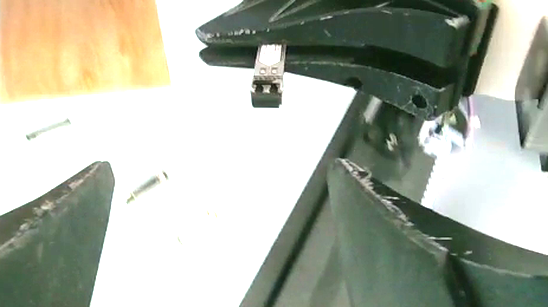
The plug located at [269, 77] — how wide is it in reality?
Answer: About 0.013 m
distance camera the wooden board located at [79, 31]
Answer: About 0.639 m
